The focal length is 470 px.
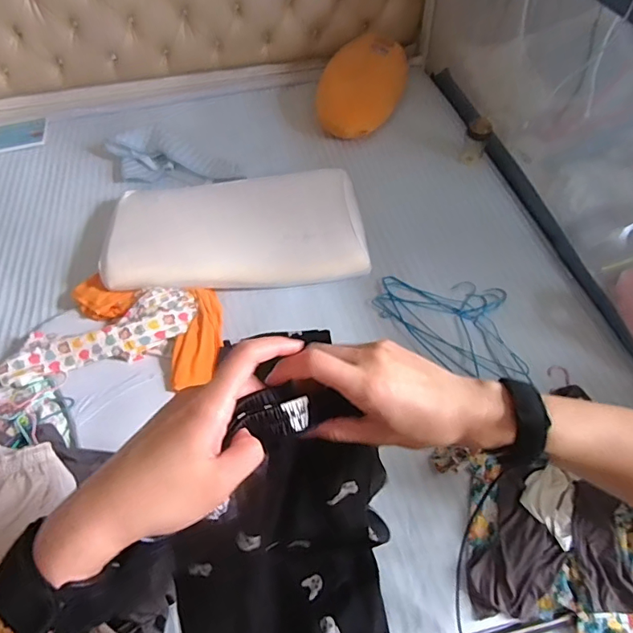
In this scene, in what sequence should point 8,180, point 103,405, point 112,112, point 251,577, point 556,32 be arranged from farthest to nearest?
point 112,112 → point 8,180 → point 556,32 → point 103,405 → point 251,577

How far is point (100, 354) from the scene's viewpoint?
1.016 metres

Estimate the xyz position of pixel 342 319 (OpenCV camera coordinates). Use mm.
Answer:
(63, 7, 1141)

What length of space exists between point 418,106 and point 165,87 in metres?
0.901

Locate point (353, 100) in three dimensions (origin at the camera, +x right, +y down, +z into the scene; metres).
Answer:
(0.118, -0.679, 1.478)

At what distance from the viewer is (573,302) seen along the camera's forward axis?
3.830 ft

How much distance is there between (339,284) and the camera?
1192mm

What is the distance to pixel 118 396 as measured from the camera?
0.995 m

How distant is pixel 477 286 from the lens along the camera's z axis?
1.194m

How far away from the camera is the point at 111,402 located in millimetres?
983

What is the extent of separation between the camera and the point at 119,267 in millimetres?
1142

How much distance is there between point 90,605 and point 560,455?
300mm

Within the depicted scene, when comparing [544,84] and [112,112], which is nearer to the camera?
[544,84]

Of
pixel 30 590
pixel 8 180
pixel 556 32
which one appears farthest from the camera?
pixel 8 180

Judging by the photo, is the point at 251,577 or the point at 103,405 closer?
the point at 251,577

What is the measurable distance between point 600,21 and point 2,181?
1677 mm

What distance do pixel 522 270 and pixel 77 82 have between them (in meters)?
1.627

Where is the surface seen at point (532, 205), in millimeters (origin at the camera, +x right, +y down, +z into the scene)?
(617, -318, 1342)

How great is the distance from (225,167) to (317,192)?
0.401 m

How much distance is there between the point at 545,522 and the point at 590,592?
0.115 meters

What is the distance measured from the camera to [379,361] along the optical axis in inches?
12.57

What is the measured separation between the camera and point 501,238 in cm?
128.2

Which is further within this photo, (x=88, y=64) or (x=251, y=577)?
(x=88, y=64)
